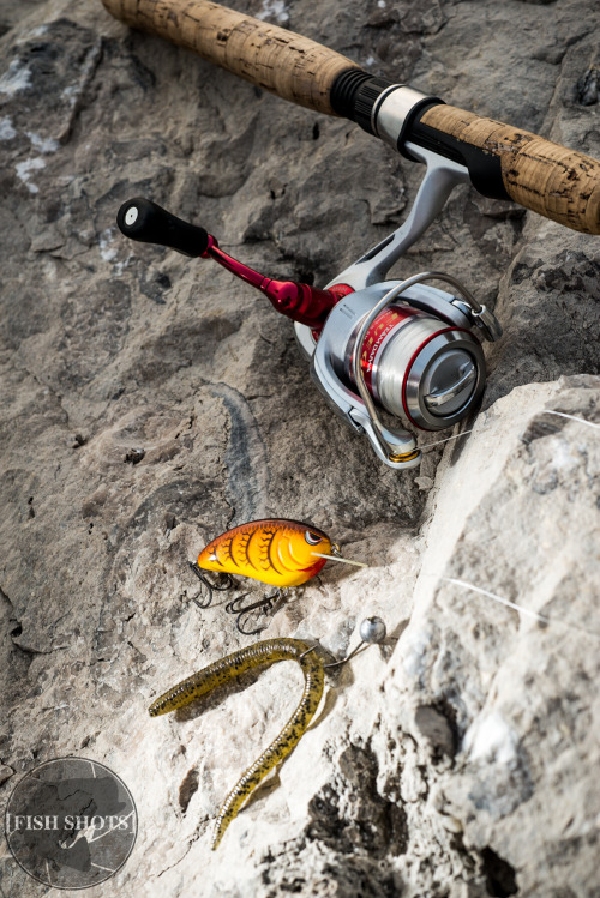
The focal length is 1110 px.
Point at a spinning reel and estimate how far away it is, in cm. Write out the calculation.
Location: (369, 324)
Edge pixels: (127, 202), (480, 389)
Span in pixels = √((480 − 127)² + (389 − 202)²) = 399 px
Actual span ≈ 17.2 cm
Distance = focal length × actual span ÷ span in pixels = 1110 × 17.2 ÷ 399 = 47.8 cm
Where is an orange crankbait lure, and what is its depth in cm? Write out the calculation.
Location: (265, 559)
Edge pixels: (197, 574), (335, 543)
Span in pixels = √((335 − 197)² + (574 − 543)²) = 141 px
Actual span ≈ 5.9 cm
Distance = focal length × actual span ÷ span in pixels = 1110 × 5.9 ÷ 141 = 46.4 cm
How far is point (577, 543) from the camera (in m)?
0.381
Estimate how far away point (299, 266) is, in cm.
57.9
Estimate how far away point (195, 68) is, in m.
0.645
